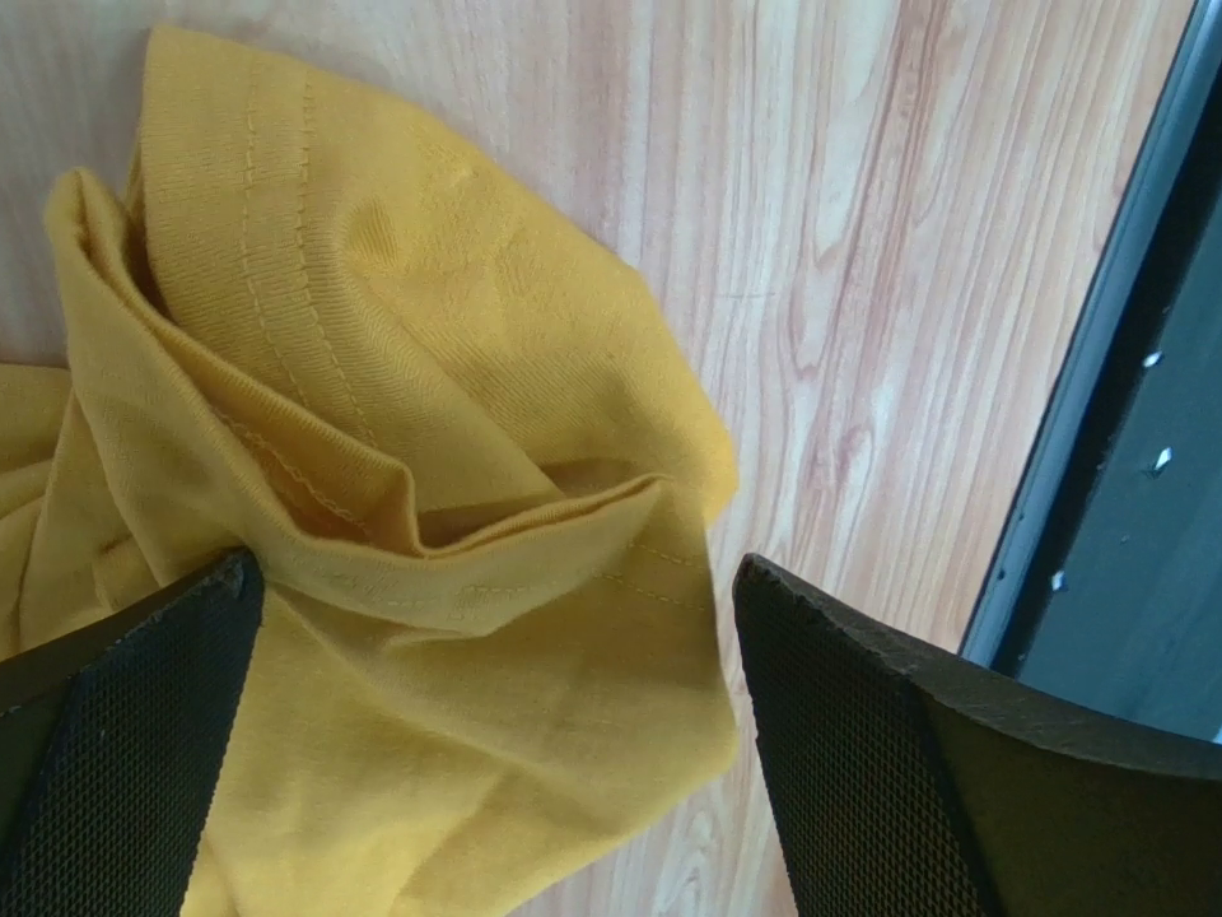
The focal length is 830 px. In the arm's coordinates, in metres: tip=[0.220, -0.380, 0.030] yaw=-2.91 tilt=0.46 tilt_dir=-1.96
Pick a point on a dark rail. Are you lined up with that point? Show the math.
Dark rail: at (1183, 420)
Where the gripper would land: (492, 571)
Gap right in the picture: about 0.198 m
Gap up in the picture: about -0.006 m (measured in the arm's xy plane; from this camera angle, the point appears above the landing spot)
Picture right, in the arm's axes = (cos(yaw), sin(yaw)) = (cos(-2.91), sin(-2.91)) = (-0.973, -0.230)
Picture up, in the arm's axes = (-sin(yaw), cos(yaw)) = (0.230, -0.973)
Move = gap right * picture right + gap up * picture up = 0.198 * (-0.973, -0.230) + (-0.006) * (0.230, -0.973) = (-0.194, -0.040) m
New position = tip + move = (0.220, -0.380) + (-0.194, -0.040) = (0.026, -0.420) m
Distance to move = sqrt((-0.194)^2 + (-0.040)^2) = 0.198 m
Lined up (within 0.02 m)? 0.198 >= 0.02, so no
